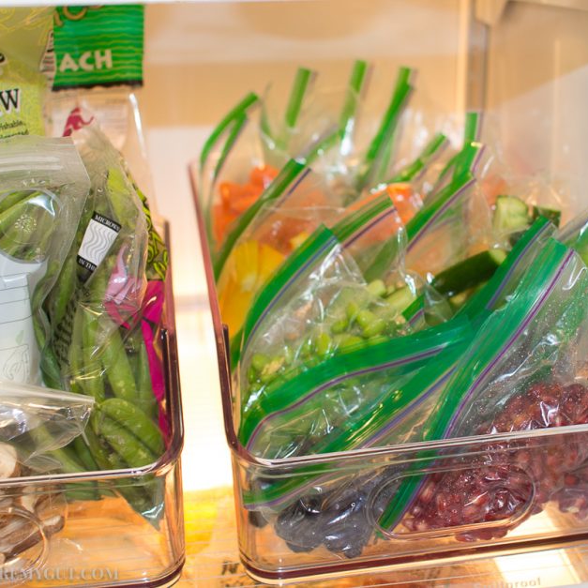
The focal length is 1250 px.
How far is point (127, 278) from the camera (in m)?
0.619
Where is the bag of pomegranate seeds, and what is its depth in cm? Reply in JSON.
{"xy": [518, 389], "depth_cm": 61.9}
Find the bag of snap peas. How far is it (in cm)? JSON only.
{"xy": [113, 327], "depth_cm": 61.7}
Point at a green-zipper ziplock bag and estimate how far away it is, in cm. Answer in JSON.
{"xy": [486, 359], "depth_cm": 61.5}
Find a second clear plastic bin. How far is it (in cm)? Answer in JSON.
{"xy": [369, 478], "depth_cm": 60.4}
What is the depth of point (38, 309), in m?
0.610
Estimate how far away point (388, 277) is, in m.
0.714
